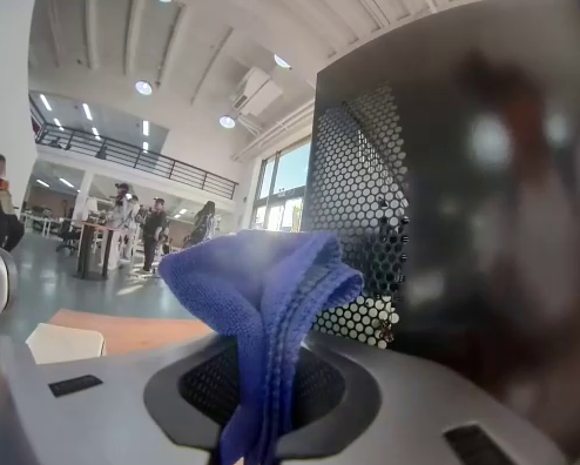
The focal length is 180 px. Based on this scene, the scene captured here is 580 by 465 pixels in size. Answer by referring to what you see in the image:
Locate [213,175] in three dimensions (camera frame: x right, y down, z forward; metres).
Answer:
(-2.901, -2.221, 6.267)

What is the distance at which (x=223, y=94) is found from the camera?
491.0 centimetres

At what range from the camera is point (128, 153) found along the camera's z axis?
4.287 meters

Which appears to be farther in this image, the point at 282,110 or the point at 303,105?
the point at 282,110

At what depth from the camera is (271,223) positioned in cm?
550.7

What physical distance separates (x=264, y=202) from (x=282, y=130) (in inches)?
95.97

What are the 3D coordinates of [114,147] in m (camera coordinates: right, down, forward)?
(-5.608, -2.914, 3.879)

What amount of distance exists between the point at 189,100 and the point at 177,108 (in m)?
0.551

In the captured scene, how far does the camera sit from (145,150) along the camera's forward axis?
177.82 inches

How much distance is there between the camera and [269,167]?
639.4cm

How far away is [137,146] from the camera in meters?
4.565

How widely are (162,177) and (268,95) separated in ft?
13.768

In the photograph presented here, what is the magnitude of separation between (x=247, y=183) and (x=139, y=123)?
4.584 m

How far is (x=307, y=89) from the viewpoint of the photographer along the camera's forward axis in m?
4.244

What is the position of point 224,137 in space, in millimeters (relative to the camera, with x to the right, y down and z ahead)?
(-2442, -3715, 6180)

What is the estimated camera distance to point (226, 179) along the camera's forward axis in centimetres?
667.0

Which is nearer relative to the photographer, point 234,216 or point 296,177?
point 296,177

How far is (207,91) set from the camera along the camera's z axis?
4680 mm

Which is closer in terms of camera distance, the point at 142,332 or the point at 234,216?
the point at 142,332

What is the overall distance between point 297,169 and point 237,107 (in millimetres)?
2515

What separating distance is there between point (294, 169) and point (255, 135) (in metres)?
2.322
